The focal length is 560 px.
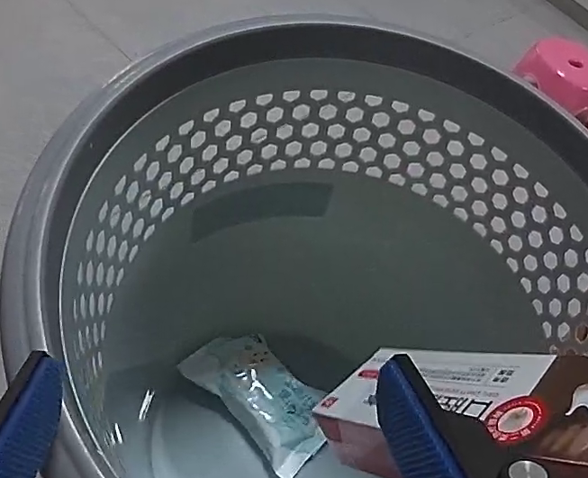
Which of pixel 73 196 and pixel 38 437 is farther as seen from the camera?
pixel 73 196

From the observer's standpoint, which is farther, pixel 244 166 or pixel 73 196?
pixel 244 166

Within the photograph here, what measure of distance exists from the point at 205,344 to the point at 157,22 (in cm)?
125.0

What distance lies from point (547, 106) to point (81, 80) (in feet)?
3.899

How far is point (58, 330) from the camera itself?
5.65 inches

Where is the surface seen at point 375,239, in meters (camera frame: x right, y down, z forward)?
(0.050, 0.001, 0.334)

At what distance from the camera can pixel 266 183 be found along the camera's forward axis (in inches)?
11.94

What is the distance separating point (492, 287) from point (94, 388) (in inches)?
8.57

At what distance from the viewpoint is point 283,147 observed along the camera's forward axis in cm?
29.0

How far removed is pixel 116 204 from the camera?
21.4 centimetres

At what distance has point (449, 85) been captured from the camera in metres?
0.262

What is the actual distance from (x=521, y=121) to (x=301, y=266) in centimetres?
16.5

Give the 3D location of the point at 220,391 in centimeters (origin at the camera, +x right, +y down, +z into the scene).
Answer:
(-4.6, 9.9, 34.8)

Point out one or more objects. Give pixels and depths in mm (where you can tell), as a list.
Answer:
- pale blue packet (261,401)
- grey perforated basket (563,202): 254 mm

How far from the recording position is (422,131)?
0.931 feet

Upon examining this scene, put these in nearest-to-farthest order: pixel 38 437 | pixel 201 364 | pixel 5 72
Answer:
pixel 38 437
pixel 201 364
pixel 5 72

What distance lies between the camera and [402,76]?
26.4 centimetres

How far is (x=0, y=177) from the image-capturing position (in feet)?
3.297
